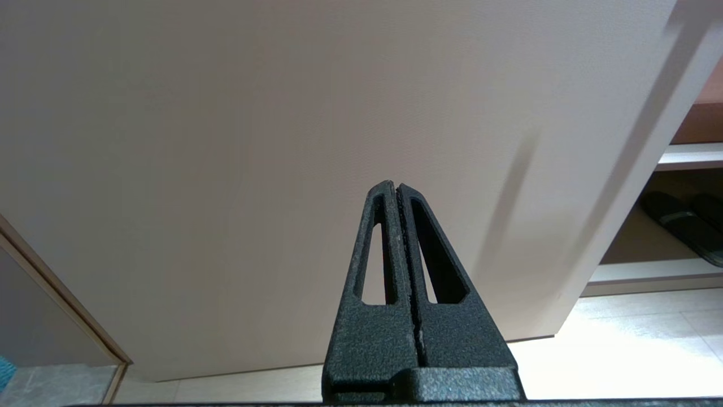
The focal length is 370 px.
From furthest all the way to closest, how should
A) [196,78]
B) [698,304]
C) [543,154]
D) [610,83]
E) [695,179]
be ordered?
1. [695,179]
2. [698,304]
3. [543,154]
4. [610,83]
5. [196,78]

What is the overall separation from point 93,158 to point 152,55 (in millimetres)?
164

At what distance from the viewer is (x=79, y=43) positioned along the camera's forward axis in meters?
0.37

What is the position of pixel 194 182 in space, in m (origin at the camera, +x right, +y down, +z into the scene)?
(-0.224, -0.035, 0.489)

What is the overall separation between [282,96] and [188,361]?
622 mm

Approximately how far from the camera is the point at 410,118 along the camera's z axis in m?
0.47

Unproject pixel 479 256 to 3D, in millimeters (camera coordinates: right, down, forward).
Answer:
(209, 85, 652)

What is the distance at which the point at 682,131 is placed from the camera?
702mm

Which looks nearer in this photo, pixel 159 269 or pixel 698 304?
pixel 159 269

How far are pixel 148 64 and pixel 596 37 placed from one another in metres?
0.51

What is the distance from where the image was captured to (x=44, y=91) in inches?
15.66

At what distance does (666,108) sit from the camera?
19.65 inches

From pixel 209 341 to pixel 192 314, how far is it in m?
0.09

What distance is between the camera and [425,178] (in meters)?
0.53

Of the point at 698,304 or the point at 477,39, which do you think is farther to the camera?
the point at 698,304

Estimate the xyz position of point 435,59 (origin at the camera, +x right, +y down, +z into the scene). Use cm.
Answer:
(8.6, -17.2, 42.1)

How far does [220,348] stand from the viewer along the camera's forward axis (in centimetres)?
74.4

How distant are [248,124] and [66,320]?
1.874 feet

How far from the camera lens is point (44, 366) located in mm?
828

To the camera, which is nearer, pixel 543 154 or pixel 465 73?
pixel 465 73

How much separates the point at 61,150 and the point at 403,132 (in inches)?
16.57

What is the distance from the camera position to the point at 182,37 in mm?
378

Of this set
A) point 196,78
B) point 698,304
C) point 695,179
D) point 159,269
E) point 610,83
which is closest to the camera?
point 196,78
